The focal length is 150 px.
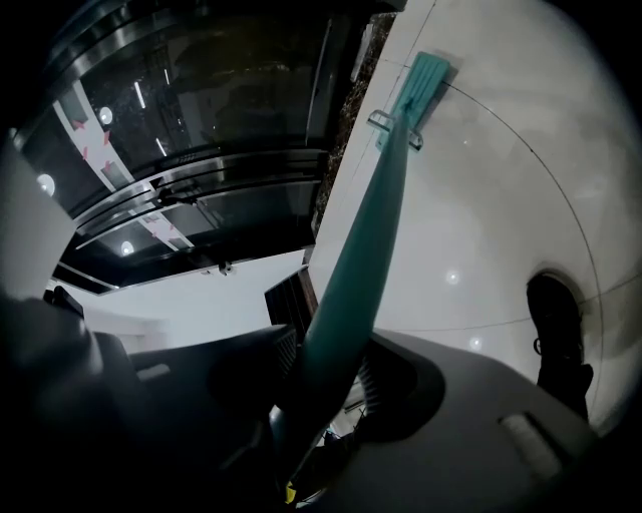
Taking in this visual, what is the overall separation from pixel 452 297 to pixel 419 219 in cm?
25.4

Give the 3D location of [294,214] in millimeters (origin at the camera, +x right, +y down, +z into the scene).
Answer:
(-250, -352, 1341)

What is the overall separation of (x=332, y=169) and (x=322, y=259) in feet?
2.762

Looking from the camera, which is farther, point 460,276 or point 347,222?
point 347,222

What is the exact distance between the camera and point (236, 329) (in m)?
2.404

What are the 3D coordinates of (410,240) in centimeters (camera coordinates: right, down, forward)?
(30.3, -4.3, 47.4)

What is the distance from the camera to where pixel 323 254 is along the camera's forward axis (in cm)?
141.5

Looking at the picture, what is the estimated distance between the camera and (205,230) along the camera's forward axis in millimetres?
1098

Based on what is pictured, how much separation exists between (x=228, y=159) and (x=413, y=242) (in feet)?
3.191

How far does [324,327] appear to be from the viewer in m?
0.089

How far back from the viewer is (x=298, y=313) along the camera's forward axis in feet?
7.495

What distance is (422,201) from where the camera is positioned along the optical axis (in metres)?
0.394

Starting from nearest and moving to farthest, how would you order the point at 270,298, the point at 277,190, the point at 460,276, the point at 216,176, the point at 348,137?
the point at 460,276, the point at 348,137, the point at 216,176, the point at 277,190, the point at 270,298

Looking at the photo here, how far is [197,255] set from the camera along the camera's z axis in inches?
50.54

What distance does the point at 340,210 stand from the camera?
35.53 inches

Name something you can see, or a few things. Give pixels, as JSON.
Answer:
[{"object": "pole", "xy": [362, 239]}]

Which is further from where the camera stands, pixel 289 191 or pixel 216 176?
pixel 289 191

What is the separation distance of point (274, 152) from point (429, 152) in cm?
71.6
